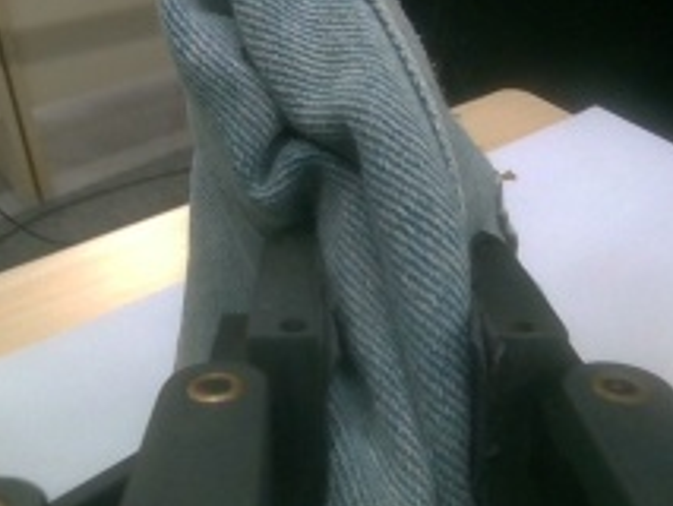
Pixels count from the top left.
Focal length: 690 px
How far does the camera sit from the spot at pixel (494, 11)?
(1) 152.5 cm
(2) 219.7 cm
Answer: (1) 152.5 cm
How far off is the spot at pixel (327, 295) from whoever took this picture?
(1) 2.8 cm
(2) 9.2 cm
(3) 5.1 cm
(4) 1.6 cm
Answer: (2) 9.2 cm
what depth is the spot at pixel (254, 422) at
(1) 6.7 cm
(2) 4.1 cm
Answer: (1) 6.7 cm
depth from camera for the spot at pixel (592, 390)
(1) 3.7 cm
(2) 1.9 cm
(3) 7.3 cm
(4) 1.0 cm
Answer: (3) 7.3 cm
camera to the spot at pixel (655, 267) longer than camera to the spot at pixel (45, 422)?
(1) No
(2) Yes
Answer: (2) Yes
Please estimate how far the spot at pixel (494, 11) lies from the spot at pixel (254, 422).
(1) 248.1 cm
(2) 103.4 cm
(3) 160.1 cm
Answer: (3) 160.1 cm
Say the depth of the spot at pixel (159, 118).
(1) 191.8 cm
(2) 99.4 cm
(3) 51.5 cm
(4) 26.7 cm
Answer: (1) 191.8 cm
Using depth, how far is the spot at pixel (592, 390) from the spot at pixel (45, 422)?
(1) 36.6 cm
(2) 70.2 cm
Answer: (1) 36.6 cm
